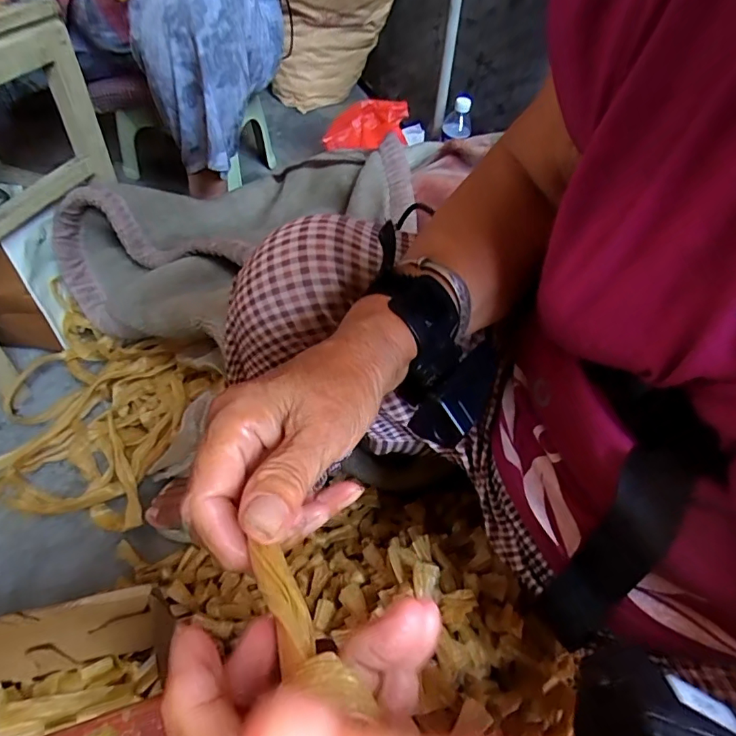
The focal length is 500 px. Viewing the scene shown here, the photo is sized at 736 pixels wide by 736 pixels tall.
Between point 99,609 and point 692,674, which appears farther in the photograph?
point 99,609

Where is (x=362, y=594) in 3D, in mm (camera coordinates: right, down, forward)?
(-5, 203, 444)

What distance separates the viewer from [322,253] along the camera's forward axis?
0.312 m

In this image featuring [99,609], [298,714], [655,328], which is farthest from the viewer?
[99,609]

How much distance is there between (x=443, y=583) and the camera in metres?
0.436

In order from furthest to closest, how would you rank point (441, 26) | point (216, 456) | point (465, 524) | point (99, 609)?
point (441, 26) → point (465, 524) → point (99, 609) → point (216, 456)

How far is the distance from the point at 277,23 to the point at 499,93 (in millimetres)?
512

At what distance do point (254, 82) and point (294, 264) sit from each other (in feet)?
2.704

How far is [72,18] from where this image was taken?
814mm

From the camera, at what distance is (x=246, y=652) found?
0.492 feet

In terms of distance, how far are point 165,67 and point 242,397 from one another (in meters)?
0.710

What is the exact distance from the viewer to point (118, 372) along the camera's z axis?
2.354ft

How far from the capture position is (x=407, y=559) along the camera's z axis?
44.6 cm

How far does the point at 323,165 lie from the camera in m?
0.926

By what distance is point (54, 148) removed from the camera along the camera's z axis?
1.285 m

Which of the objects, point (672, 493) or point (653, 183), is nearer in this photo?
point (653, 183)

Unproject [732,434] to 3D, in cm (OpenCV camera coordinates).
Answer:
(15.5, 2.8, 21.1)

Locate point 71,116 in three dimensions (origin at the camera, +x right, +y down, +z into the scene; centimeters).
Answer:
(-41.9, -35.5, 70.3)

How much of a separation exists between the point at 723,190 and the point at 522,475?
20.8 cm

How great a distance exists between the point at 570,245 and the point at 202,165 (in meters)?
0.783

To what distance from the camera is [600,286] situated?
0.232 metres

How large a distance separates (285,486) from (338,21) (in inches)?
63.51
